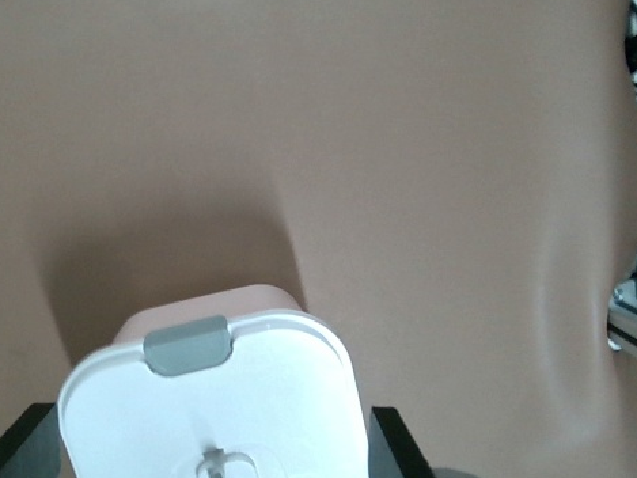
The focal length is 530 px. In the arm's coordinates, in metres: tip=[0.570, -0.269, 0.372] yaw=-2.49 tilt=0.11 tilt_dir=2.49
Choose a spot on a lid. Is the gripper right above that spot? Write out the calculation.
Lid: at (215, 442)
Going straight down, the gripper lands at: (226, 233)
Gap right in the picture ≈ -0.013 m
Gap up in the picture ≈ -0.144 m
Picture right, in the arm's axes = (cos(yaw), sin(yaw)) = (cos(-2.49), sin(-2.49)) = (-0.795, -0.606)
Picture up, in the arm's axes = (-sin(yaw), cos(yaw)) = (0.606, -0.795)
Move = gap right × picture right + gap up × picture up = -0.013 × (-0.795, -0.606) + (-0.144) × (0.606, -0.795) = (-0.077, 0.122) m
Goal = tip + move = (0.570, -0.269) + (-0.077, 0.122) = (0.493, -0.147) m
Length of the move = √((-0.077)² + 0.122²) = 0.144 m
Lined up (within 0.02 m)? 0.144 ≥ 0.02, so no
